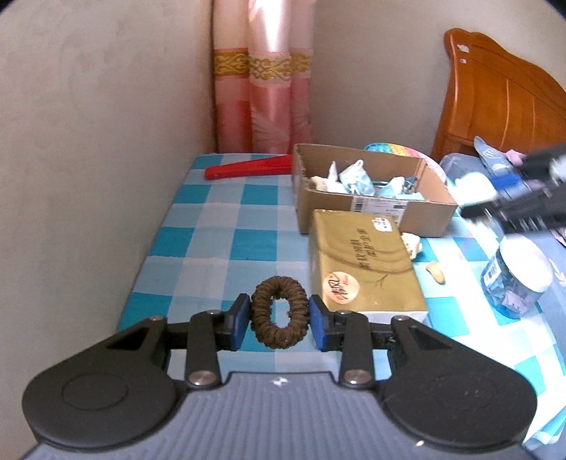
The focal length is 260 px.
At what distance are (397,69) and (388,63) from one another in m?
0.051

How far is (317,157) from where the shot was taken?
15.92 inches

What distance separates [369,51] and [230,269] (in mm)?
1113

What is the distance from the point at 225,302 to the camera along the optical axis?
0.263 m

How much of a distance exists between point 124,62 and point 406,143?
1.291 m

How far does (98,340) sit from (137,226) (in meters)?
0.143

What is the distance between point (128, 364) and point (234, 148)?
651mm

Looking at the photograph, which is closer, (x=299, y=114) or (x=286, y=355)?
(x=286, y=355)

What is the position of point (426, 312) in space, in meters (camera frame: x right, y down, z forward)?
(0.123, 0.062, 0.191)

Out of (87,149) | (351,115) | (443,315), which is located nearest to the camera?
(87,149)

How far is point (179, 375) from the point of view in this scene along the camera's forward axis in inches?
7.88

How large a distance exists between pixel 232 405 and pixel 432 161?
2.144ft

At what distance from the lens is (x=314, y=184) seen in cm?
35.4

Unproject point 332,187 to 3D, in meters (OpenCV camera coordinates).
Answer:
(0.072, -0.069, 0.353)

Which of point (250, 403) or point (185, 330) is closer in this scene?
point (250, 403)

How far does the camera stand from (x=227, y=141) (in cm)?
63.6

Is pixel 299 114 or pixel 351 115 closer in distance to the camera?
pixel 299 114

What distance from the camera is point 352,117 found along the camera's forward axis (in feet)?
3.584

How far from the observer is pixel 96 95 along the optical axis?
16.6cm

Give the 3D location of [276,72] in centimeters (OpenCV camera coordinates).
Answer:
(-0.7, -33.2, 45.6)

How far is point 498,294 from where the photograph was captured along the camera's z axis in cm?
25.0

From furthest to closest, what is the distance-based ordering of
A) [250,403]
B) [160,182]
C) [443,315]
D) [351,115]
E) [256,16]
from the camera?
[351,115] → [256,16] → [160,182] → [443,315] → [250,403]

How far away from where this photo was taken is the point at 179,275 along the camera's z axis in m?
0.287
